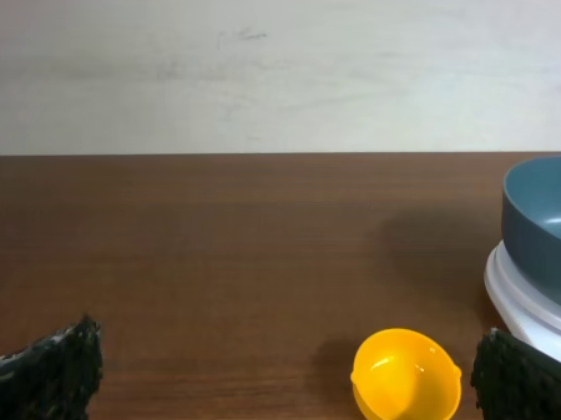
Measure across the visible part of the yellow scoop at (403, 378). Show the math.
True size ≈ 6.8 cm
Opposite edges: (350, 378), (460, 378)
Apparent size = 460 − 350 = 110 px
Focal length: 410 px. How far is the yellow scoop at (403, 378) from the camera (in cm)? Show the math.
Depth = focal length × true size ÷ apparent size = 410 × 6.8 ÷ 110 = 25.3 cm
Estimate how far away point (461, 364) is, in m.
0.292
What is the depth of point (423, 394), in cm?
25.7
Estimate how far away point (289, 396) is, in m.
0.270
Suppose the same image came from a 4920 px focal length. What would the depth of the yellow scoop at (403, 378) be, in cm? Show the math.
Depth = focal length × true size ÷ apparent size = 4920 × 6.8 ÷ 110 = 304.1 cm
